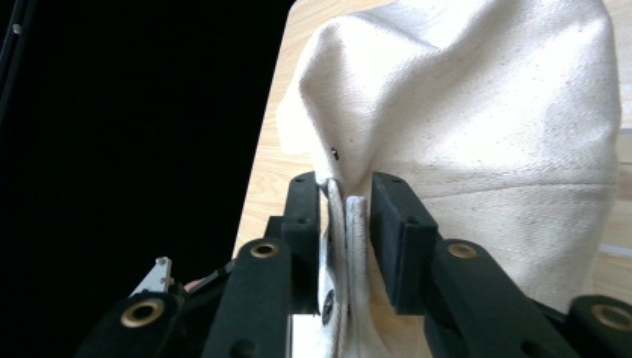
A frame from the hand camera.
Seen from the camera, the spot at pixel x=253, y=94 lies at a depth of 126.6 centimetres.
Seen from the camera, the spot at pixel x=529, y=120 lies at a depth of 13.9 centimetres.
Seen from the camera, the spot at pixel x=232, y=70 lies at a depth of 121.0 centimetres.
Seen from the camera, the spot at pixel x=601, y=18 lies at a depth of 12.2 centimetres.
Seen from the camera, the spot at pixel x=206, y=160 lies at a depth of 116.7 centimetres.
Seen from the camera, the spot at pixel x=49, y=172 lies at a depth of 90.3 centimetres.
